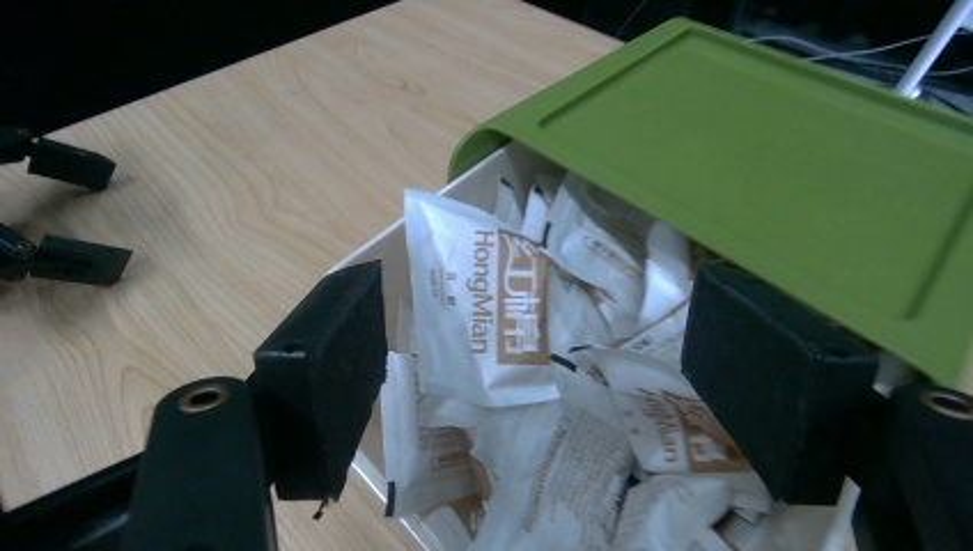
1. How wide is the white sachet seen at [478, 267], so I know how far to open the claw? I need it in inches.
Around 1.6 in, I'd say.
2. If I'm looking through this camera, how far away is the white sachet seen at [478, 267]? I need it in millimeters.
153 mm from the camera.
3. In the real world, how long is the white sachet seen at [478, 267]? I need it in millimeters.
61 mm, roughly.
